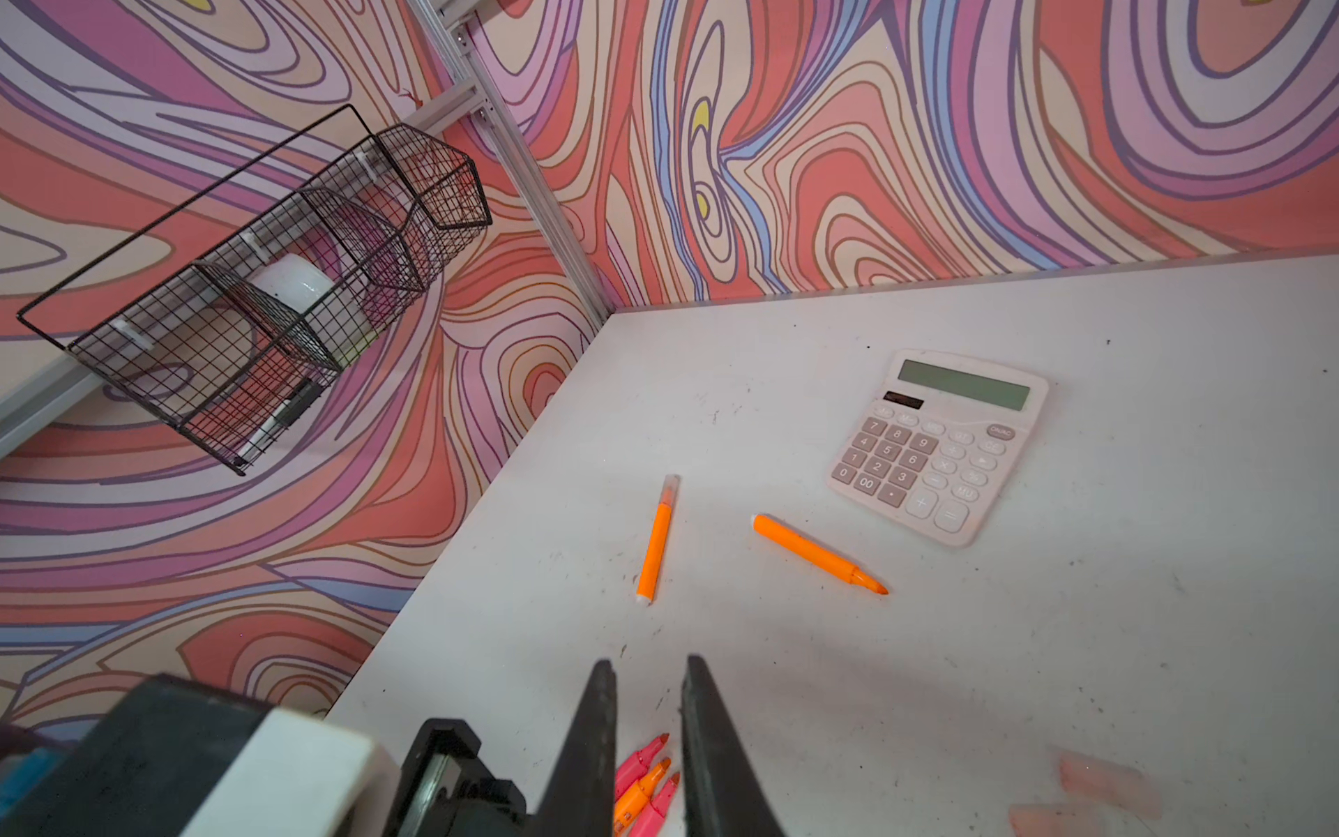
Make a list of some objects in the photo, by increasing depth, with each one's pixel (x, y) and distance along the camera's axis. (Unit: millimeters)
- orange marker: [839, 567]; 369 mm
- pink calculator: [943, 435]; 388 mm
- orange marker: [646, 591]; 434 mm
- black wire basket: [229, 361]; 486 mm

